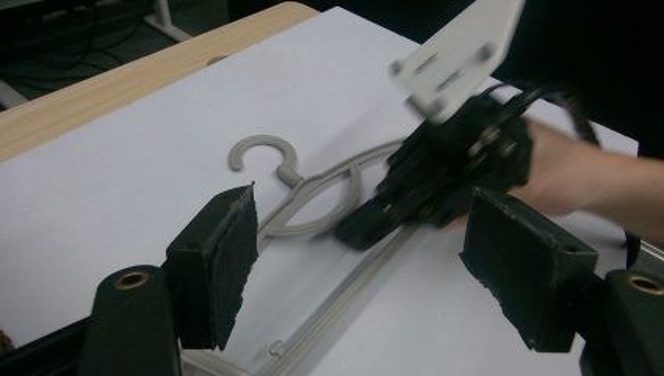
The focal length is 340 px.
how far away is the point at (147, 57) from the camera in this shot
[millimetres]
The point at (147, 57) sits about 460 millimetres away.

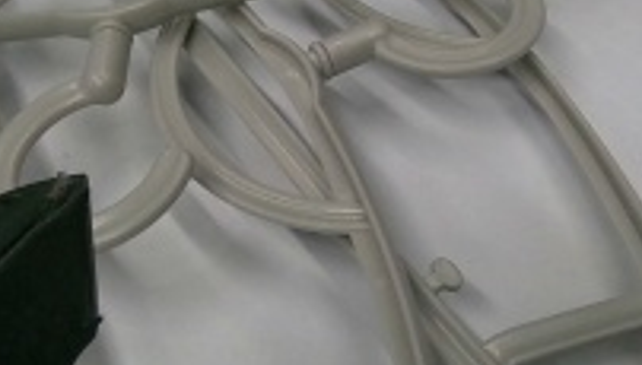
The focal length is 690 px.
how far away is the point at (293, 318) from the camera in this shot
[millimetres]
The point at (293, 318) sits about 198 millimetres away.

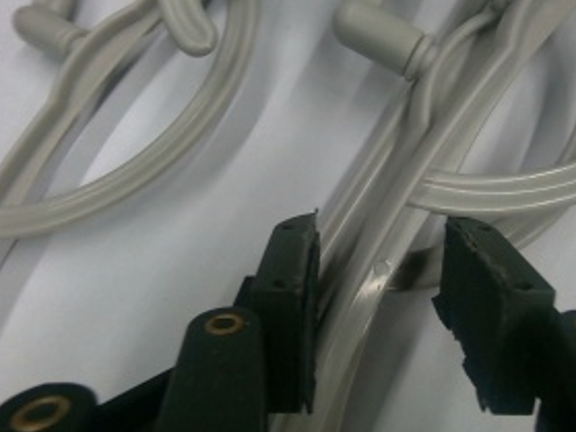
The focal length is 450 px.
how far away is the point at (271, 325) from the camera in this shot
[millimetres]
The point at (271, 325) sits about 74 millimetres away.

